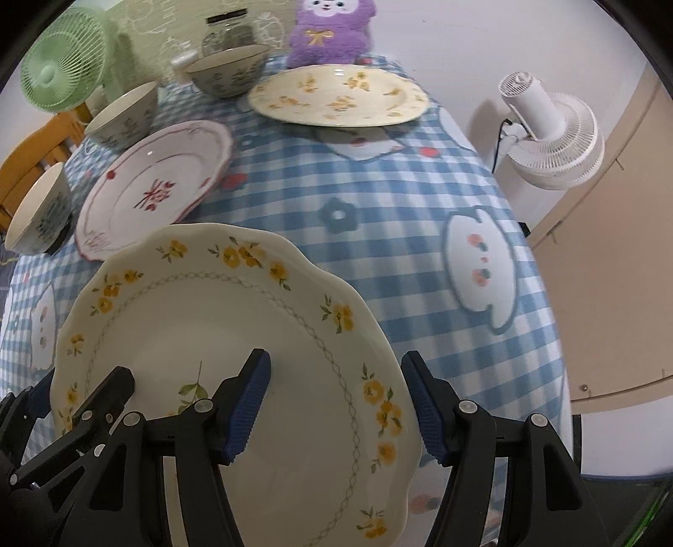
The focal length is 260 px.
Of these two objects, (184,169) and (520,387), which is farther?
(184,169)

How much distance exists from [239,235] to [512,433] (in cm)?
14.0

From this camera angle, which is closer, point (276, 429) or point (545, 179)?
point (276, 429)

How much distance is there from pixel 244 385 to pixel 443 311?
0.428 ft

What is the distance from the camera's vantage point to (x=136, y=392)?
11.1 cm

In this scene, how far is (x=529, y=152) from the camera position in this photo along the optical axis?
397 millimetres

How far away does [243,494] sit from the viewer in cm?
9.5

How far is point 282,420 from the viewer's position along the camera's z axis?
0.111m

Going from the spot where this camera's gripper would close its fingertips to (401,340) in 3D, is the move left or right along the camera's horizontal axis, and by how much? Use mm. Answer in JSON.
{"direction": "right", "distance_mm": 39}

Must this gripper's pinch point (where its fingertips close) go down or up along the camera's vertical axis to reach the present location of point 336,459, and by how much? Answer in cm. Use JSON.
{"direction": "down", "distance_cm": 4.1}

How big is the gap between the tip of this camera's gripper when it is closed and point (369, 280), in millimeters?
61

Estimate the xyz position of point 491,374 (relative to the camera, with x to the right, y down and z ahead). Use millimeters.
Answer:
(105, 57, 143)

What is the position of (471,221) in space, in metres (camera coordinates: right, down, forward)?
(0.115, -0.057, 0.192)

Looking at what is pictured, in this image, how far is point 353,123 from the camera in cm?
19.2

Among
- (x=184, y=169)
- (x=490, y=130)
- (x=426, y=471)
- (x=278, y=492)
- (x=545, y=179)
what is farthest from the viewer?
(x=490, y=130)

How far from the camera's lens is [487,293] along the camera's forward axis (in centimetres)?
16.7

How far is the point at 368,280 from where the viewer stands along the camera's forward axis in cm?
16.8

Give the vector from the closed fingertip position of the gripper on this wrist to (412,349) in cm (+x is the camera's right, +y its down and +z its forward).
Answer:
(4.7, 0.0, 2.2)

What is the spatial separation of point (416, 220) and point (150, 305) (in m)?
0.194

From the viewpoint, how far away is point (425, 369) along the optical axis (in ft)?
0.309

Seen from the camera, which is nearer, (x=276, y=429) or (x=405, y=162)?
(x=276, y=429)

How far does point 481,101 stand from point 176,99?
27.76 inches

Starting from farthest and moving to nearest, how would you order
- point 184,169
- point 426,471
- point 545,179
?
point 545,179, point 184,169, point 426,471

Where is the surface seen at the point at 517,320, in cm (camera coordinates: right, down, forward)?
(13.7, 2.3, 15.9)

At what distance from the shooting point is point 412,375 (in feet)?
0.313

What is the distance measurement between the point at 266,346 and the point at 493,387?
14.5cm

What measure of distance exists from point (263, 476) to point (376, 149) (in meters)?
0.272
